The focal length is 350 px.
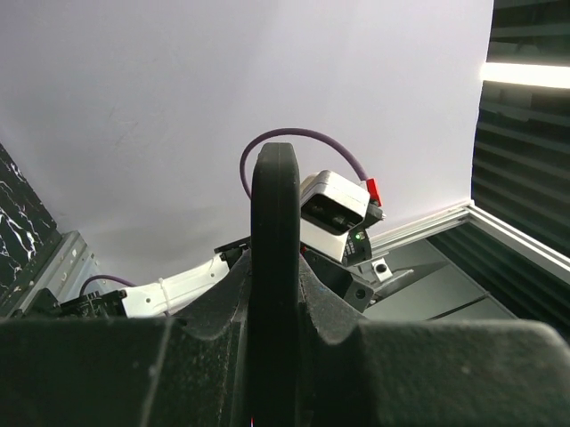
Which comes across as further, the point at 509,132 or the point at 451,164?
the point at 509,132

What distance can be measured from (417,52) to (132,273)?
79.3 cm

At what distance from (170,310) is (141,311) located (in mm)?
52

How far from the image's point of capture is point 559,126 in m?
2.095

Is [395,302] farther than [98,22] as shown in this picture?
Yes

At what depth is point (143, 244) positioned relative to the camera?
0.793m

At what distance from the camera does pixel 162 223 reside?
775mm

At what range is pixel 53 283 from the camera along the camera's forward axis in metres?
0.621

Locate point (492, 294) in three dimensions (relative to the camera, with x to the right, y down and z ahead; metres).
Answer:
(1.952, 0.715, 3.141)

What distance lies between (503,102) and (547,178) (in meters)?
0.597

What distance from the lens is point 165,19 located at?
23.31 inches

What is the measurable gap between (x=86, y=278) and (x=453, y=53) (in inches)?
35.47

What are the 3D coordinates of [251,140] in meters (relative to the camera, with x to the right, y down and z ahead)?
(-0.055, -0.156, 0.721)

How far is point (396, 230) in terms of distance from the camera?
91.1 centimetres

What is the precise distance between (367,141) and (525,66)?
1.831 metres

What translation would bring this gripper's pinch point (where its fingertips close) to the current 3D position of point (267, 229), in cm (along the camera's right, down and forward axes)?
(-0.1, -1.5, -6.0)

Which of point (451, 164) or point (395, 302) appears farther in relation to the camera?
point (395, 302)

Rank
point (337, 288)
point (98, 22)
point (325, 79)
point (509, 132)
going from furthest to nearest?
point (509, 132) → point (325, 79) → point (98, 22) → point (337, 288)

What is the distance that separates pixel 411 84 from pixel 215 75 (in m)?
0.409

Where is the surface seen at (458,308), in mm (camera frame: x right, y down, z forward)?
(1629, 833, 3134)

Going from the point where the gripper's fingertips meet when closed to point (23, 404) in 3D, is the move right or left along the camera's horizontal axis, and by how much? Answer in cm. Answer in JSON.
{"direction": "left", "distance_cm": 2.0}

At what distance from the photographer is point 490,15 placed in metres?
0.692

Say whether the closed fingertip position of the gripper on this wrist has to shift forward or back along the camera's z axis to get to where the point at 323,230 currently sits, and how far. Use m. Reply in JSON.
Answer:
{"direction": "forward", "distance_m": 0.131}

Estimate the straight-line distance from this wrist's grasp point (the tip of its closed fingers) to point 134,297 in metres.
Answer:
0.435

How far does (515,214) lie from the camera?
258.9 centimetres

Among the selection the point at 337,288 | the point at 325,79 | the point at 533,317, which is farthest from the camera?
the point at 533,317

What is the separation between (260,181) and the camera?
0.092m
